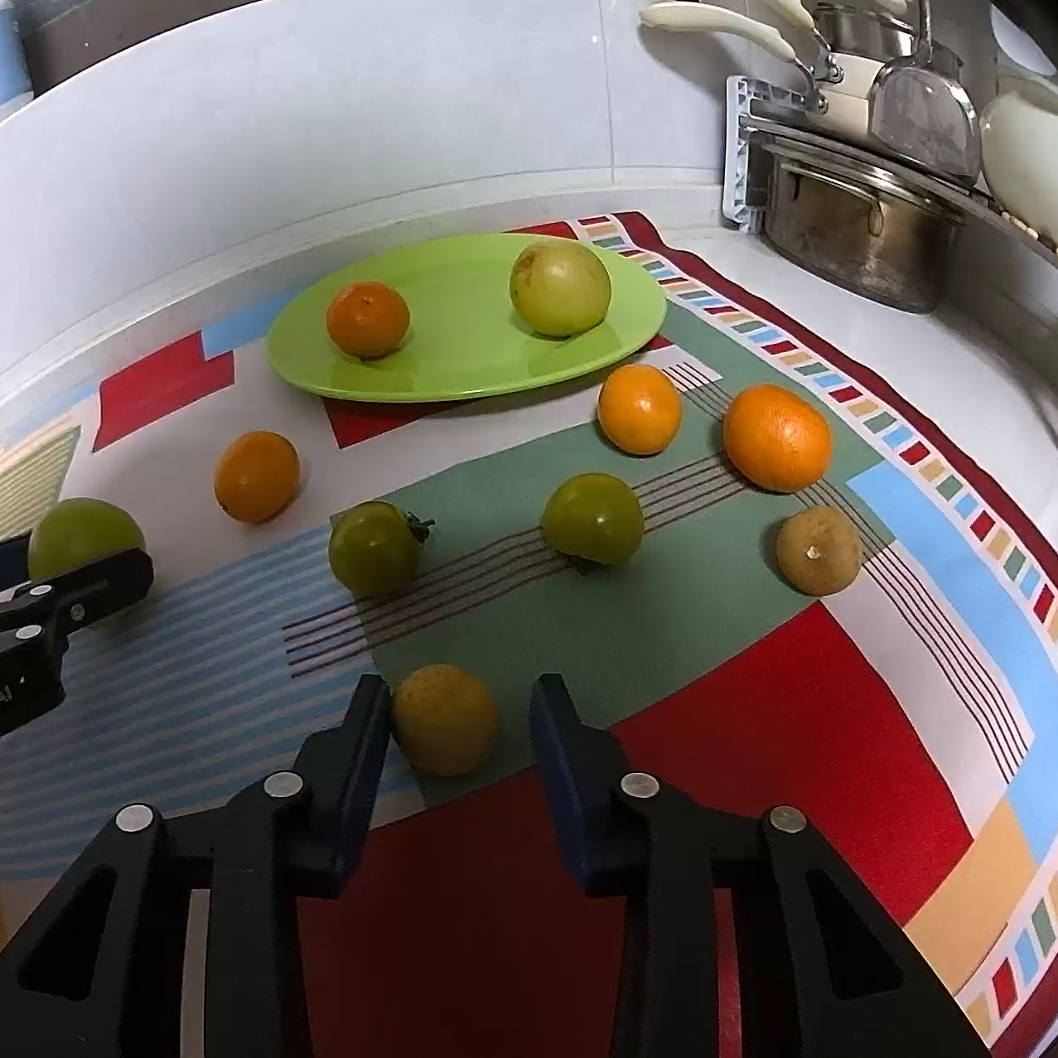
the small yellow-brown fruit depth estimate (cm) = 10.7
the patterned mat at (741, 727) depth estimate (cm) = 11.4
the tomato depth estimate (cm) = 14.2
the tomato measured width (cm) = 2.8
